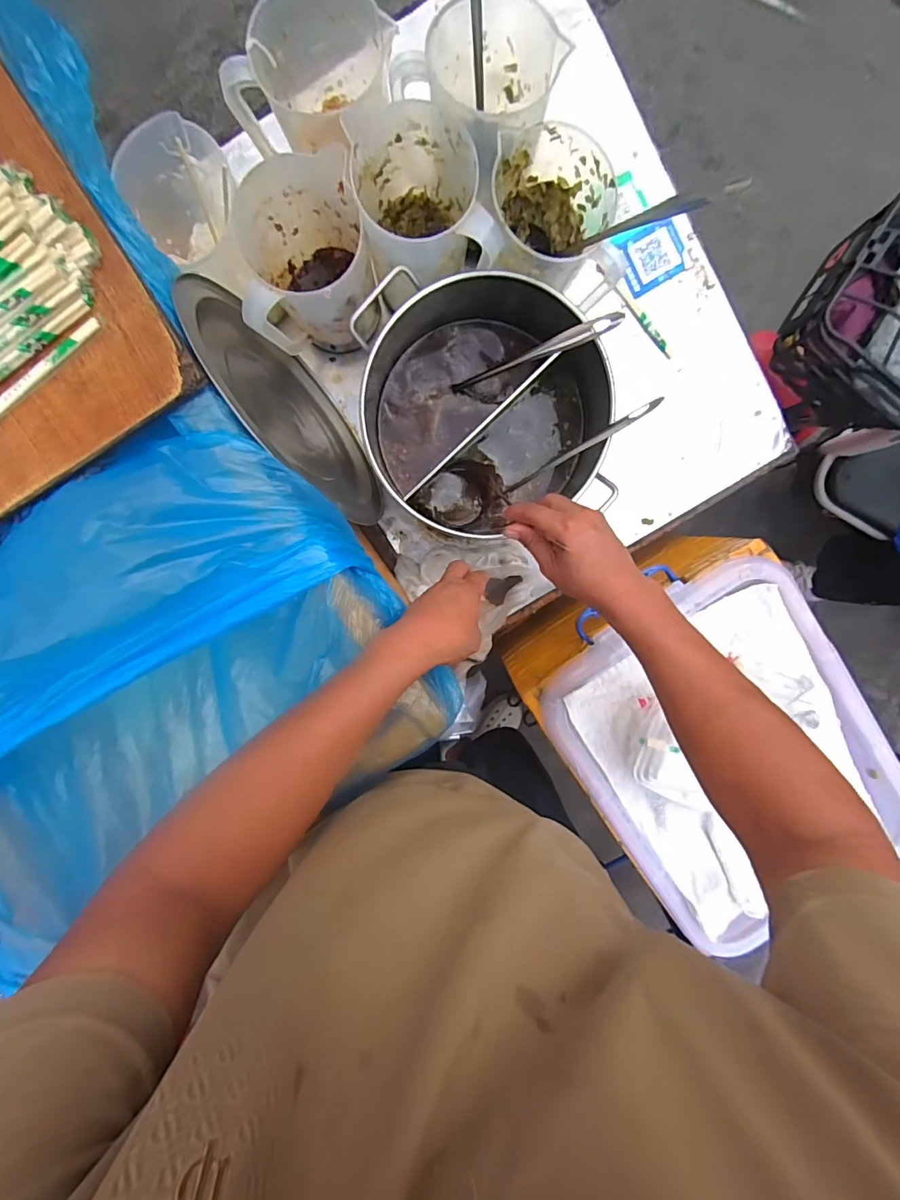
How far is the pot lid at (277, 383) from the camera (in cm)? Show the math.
Endpoints: (178, 278), (378, 523)
Real size ≈ 38.0 cm
Size in pixels = √((378 - 178)² + (523 - 278)²) = 316 px
Focal length ≈ 490 px
Depth = focal length × real size / size in pixels = 490 × 38.0 / 316 = 58.9 cm
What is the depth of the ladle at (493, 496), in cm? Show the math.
Endpoints: (424, 512), (662, 398)
Real size ≈ 34.6 cm
Size in pixels = √((662 - 424)² + (512 - 398)²) = 264 px
Depth = focal length × real size / size in pixels = 490 × 34.6 / 264 = 64.2 cm
